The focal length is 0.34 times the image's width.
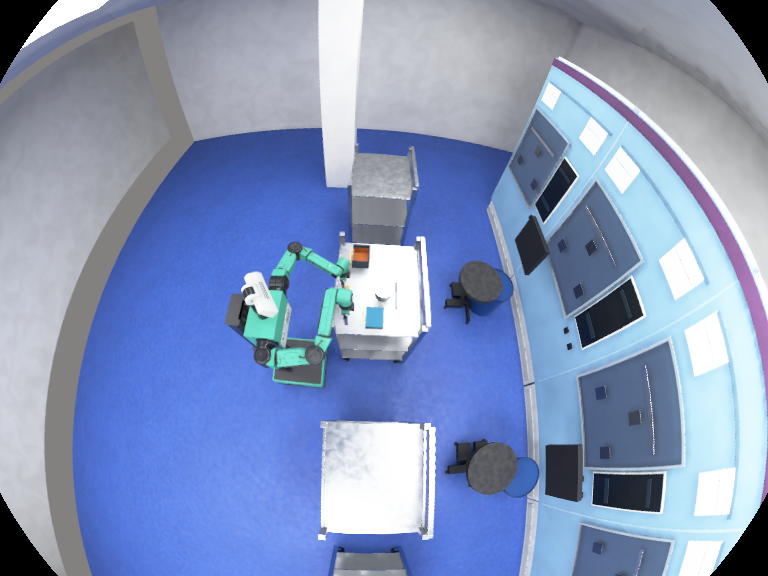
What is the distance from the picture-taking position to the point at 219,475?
1657 millimetres

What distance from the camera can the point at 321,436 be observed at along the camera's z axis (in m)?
1.995

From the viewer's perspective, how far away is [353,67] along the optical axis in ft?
6.403

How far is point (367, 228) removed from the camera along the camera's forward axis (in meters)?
2.864

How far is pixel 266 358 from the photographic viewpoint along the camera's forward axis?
1.072 metres

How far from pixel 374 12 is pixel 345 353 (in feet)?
15.236

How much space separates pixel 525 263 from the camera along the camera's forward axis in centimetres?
188.2

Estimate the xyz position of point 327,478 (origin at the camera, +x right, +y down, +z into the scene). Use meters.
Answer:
(-0.313, 1.056, 1.165)

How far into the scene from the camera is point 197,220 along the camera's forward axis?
9.834 feet

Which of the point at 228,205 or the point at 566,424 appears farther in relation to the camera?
the point at 228,205

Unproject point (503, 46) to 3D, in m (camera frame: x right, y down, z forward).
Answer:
(1.922, -3.885, 2.621)

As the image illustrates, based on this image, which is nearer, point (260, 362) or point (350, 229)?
point (260, 362)

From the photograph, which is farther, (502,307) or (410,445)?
(502,307)

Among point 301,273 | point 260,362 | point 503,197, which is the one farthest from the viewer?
point 503,197

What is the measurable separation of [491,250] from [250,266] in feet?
9.636

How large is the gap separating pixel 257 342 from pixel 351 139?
8.565 feet

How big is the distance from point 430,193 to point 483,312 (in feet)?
6.227

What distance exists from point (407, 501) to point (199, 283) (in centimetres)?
298.4

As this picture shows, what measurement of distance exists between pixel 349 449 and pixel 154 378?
7.938ft

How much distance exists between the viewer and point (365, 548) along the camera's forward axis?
1.495m

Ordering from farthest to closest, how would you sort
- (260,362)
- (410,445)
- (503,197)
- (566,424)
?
1. (503,197)
2. (566,424)
3. (410,445)
4. (260,362)

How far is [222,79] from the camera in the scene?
3.016m

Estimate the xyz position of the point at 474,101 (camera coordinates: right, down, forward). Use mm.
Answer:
(1615, -3328, 3664)
